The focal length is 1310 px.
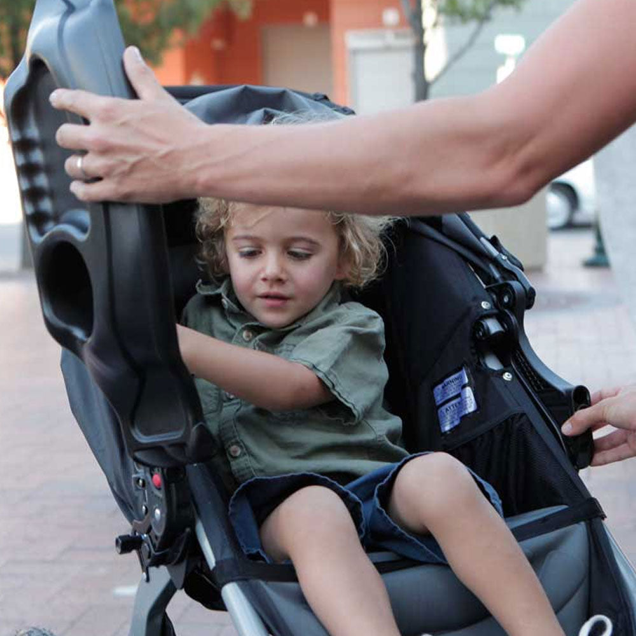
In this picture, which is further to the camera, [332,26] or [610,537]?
[332,26]

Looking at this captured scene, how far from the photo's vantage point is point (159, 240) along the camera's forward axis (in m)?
1.94

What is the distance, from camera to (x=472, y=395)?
2842 millimetres

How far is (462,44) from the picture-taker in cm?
1562

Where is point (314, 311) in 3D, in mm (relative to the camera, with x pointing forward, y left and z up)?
(2779, 7, 13)

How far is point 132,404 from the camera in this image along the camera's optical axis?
2.04 m

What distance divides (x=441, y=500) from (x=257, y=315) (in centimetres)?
61

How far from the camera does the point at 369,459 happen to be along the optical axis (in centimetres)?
268

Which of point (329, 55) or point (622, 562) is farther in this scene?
point (329, 55)

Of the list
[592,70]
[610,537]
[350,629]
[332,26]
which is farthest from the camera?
[332,26]

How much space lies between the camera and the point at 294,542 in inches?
91.1

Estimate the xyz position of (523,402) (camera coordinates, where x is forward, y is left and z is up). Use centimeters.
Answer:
(276, -43, -18)

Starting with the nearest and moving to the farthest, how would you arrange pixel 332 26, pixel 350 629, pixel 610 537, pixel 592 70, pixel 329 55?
pixel 592 70
pixel 350 629
pixel 610 537
pixel 332 26
pixel 329 55

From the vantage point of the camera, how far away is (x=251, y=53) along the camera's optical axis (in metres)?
26.8

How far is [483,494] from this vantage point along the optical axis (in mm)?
2457

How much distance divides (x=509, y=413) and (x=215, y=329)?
644mm

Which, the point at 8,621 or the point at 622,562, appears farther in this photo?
the point at 8,621

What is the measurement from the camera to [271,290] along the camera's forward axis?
270 centimetres

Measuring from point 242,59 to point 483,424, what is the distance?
81.5 ft

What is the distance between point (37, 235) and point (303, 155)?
0.55m

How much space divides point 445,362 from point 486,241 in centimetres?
31

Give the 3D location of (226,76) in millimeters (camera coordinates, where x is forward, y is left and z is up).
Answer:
(27219, 1897, 5016)

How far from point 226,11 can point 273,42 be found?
1142 millimetres
